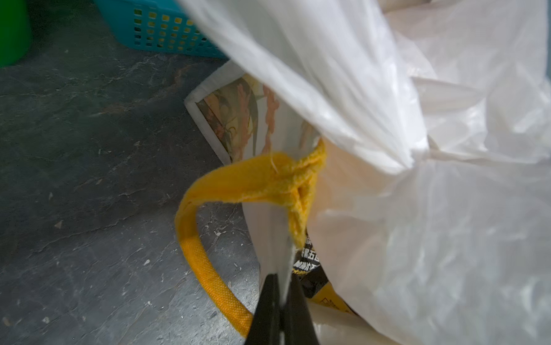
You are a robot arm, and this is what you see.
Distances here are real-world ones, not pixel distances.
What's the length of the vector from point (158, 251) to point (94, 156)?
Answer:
4 in
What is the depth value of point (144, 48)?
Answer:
9 in
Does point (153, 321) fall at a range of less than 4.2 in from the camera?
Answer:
nope
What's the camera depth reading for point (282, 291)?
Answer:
3 in
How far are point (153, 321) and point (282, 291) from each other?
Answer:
8 in
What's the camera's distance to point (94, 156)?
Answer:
8 in
